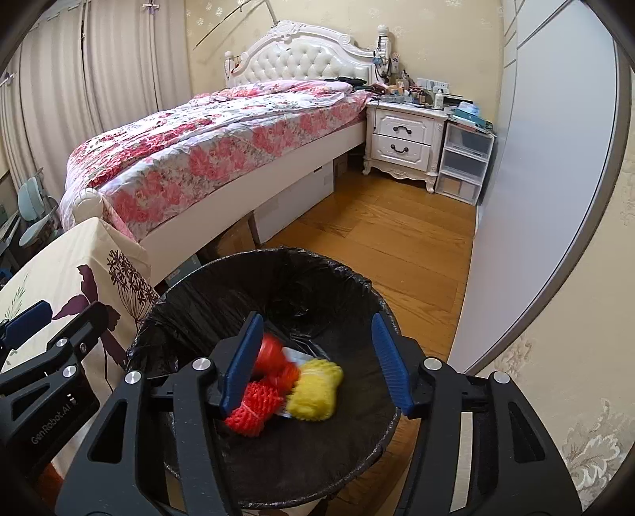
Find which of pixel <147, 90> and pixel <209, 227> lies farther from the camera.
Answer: Pixel <147, 90>
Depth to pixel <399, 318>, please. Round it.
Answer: 87 centimetres
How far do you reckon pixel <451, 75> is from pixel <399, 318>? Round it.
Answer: 177 centimetres
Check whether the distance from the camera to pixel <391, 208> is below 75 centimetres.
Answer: Nope
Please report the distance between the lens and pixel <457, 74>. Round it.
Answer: 122 centimetres
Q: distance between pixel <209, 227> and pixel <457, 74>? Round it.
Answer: 194 centimetres
